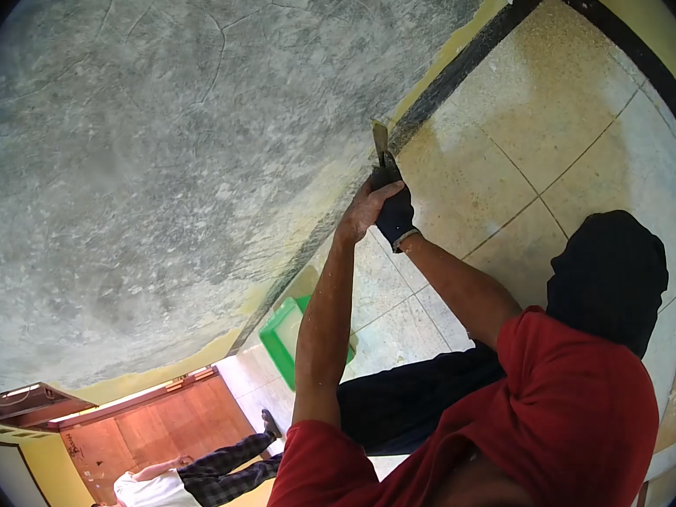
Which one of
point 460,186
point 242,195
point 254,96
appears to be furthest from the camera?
point 460,186

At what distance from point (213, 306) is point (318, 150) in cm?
60.3

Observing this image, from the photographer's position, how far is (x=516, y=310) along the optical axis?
28.3 centimetres

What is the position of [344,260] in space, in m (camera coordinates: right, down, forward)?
(0.011, 0.011, 0.410)

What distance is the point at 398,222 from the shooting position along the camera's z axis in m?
0.427

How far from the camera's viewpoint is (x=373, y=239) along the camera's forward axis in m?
0.726

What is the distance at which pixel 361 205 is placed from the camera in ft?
1.381

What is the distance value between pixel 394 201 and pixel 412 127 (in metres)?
0.246

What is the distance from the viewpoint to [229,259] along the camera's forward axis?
603 millimetres

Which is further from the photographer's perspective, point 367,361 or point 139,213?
point 367,361

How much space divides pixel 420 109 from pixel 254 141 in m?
0.365

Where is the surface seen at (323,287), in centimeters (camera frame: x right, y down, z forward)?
(-2.1, 4.9, 38.3)

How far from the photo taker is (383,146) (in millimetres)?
463

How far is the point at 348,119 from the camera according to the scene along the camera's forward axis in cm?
42.0

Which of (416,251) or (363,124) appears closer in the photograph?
(416,251)

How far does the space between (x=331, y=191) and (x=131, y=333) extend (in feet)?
2.284

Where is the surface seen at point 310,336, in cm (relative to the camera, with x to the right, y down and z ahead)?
(-3.7, 11.2, 34.6)

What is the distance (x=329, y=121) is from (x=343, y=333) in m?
0.333

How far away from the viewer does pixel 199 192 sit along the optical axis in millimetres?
367

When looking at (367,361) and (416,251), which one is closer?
(416,251)

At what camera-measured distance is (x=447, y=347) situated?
2.062 feet

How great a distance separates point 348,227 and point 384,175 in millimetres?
119

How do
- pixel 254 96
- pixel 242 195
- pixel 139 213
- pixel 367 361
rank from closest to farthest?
pixel 254 96, pixel 139 213, pixel 242 195, pixel 367 361
